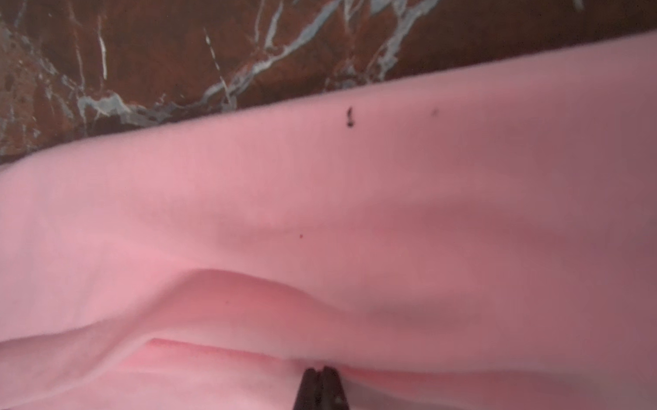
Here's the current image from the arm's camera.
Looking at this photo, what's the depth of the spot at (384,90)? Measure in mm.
~81 millimeters.

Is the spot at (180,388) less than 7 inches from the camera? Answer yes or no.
Yes.

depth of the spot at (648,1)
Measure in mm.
~68 millimeters.

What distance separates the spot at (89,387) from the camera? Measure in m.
~0.121 meters.

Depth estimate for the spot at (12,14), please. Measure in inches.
~4.6 inches.

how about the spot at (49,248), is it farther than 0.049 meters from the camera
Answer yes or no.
Yes.

